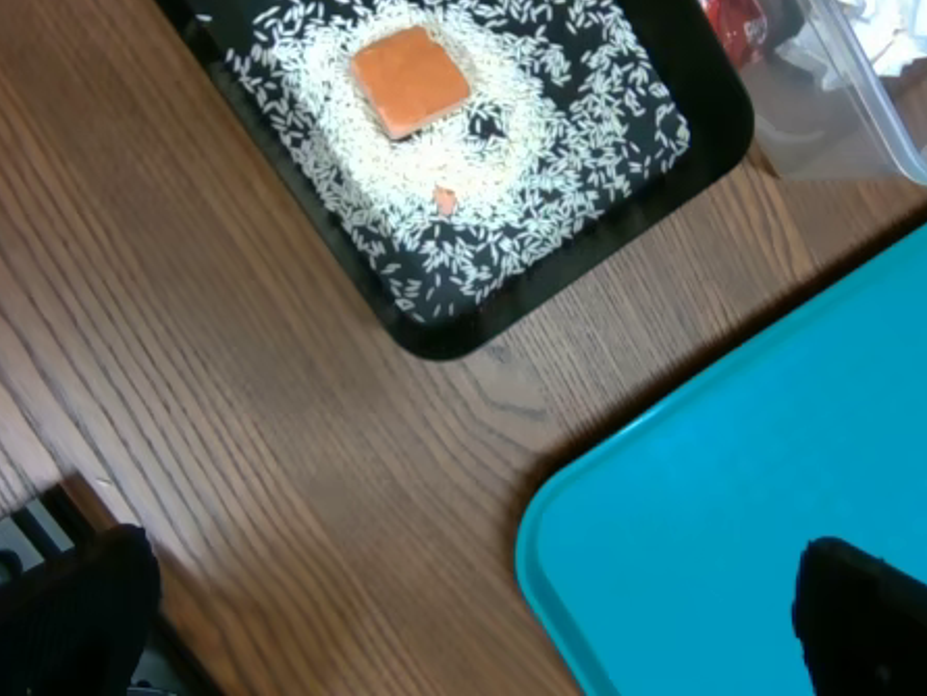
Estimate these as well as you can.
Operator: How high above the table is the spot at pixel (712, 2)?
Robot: approximately 0.029m
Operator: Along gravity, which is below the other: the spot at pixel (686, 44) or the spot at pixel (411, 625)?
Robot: the spot at pixel (411, 625)
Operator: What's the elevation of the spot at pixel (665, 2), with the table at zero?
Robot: approximately 0.026m
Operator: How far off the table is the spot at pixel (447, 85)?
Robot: approximately 0.027m
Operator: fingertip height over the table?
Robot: approximately 0.228m
